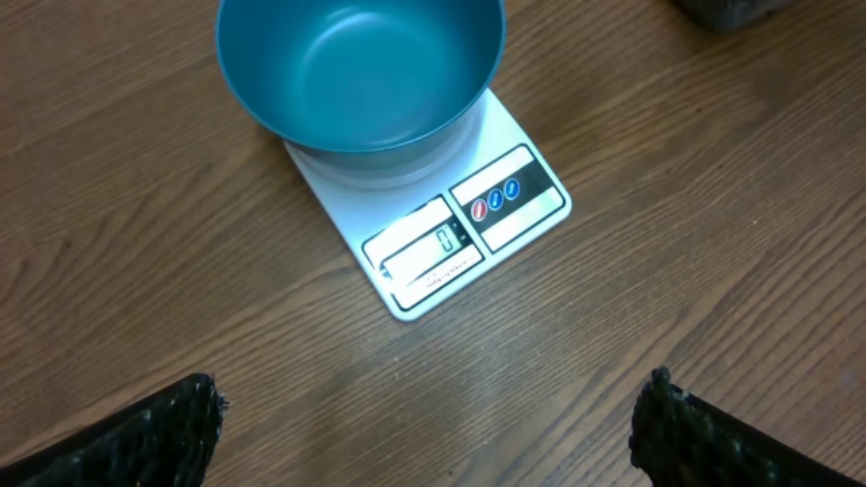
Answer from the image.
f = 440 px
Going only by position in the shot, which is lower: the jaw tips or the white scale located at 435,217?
The jaw tips.
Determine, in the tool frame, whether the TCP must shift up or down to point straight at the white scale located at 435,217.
down
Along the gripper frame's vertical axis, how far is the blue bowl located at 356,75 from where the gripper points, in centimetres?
up 4
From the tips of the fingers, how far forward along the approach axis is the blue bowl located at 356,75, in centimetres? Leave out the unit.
27
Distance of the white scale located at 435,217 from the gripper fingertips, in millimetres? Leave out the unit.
222
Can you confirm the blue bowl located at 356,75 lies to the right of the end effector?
No.
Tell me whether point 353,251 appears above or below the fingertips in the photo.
Above.
